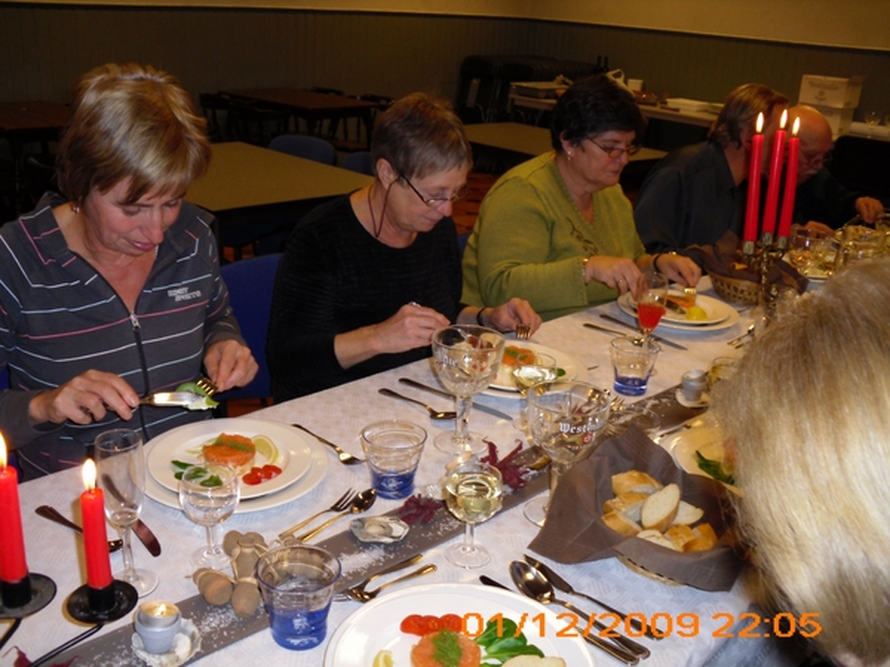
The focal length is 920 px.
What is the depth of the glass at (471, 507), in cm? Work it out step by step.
Edges: (471, 454), (471, 569)
True span: about 13.6 cm
Apparent span = 569 - 454 = 115 px
Depth = focal length * true span / apparent span = 920 * 13.6 / 115 = 108.8 cm
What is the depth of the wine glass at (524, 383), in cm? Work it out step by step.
Edges: (554, 359), (520, 424)
True span: about 11.9 cm
Apparent span = sqrt((554 - 520)^2 + (424 - 359)^2) = 73 px
Depth = focal length * true span / apparent span = 920 * 11.9 / 73 = 150.0 cm
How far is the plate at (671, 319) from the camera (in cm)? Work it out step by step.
Edges: (623, 312), (738, 313)
True span: about 25.7 cm
Apparent span = sqrt((738 - 623)^2 + (313 - 312)^2) = 115 px
Depth = focal length * true span / apparent span = 920 * 25.7 / 115 = 205.6 cm
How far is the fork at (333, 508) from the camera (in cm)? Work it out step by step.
Edges: (278, 540), (355, 490)
True span: about 12.0 cm
Apparent span = sqrt((355 - 278)^2 + (540 - 490)^2) = 92 px
Depth = focal length * true span / apparent span = 920 * 12.0 / 92 = 120.0 cm
